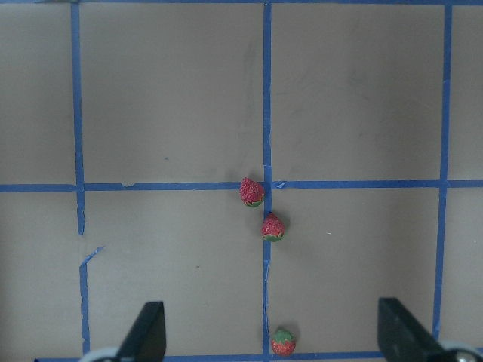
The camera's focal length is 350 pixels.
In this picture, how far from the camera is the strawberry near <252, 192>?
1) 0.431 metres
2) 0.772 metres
1
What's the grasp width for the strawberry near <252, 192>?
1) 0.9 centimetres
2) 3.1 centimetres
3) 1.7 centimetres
2
